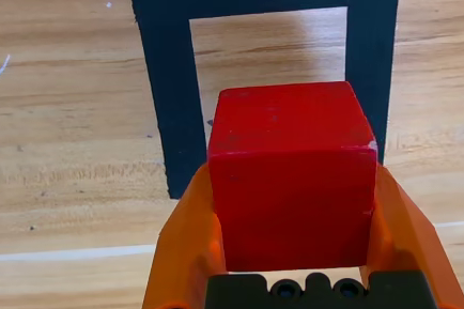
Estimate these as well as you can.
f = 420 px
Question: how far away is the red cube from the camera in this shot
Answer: 10.3cm

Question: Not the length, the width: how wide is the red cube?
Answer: 4.2cm

